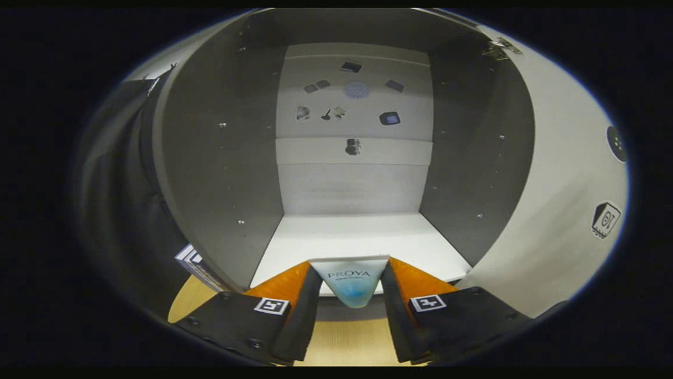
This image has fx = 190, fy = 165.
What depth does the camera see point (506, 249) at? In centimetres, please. 16.5cm or so.
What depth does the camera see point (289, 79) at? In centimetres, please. 36.9cm or so.
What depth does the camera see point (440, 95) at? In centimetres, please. 35.0cm or so.
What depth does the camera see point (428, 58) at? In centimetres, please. 34.8cm or so.
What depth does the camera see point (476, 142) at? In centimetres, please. 25.1cm or so.
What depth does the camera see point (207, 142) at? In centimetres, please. 18.1cm or so.
